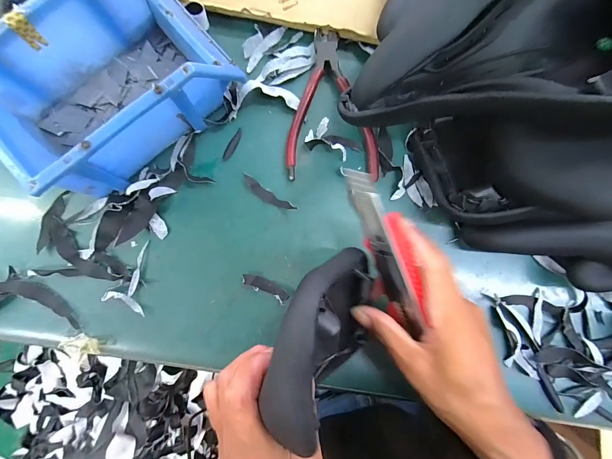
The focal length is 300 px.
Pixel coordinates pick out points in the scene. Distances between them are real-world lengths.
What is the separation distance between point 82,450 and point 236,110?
95.9 cm

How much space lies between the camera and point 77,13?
0.240 metres

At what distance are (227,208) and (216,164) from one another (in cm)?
4.3

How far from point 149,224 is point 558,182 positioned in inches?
12.75

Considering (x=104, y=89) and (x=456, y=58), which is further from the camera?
(x=104, y=89)

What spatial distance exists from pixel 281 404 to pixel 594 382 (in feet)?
0.975

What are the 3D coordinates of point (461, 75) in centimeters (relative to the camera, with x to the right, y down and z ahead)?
(11.6, -11.5, 22.6)

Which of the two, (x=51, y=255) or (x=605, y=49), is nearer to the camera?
(x=605, y=49)

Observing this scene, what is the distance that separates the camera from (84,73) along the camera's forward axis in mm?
282

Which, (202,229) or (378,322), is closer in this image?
(378,322)

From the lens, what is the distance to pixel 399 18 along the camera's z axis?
18.7 cm

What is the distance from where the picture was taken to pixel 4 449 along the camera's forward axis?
0.922 meters

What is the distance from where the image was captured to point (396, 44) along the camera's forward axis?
0.606 ft

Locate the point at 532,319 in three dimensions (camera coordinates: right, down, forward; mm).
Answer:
(210, 83, 280)

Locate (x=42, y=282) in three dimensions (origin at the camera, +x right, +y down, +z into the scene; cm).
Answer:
(-23.5, 4.7, 27.0)

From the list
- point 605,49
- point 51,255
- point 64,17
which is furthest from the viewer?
point 51,255

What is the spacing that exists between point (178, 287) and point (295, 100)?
0.207m

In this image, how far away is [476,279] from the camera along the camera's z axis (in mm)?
286

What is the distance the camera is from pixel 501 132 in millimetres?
230

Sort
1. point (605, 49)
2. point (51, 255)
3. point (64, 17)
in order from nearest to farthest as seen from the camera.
point (605, 49)
point (64, 17)
point (51, 255)

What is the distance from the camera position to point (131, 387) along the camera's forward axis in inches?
30.94

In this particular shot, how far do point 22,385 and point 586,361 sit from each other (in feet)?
4.314

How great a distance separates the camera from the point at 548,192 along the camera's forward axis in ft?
0.694
